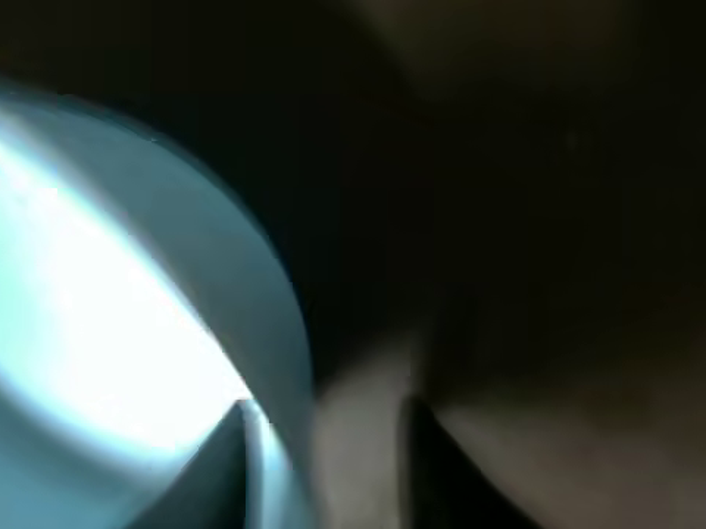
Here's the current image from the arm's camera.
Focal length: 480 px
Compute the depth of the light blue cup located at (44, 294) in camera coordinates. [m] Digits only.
0.115
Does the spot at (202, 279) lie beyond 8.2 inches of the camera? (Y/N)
N.
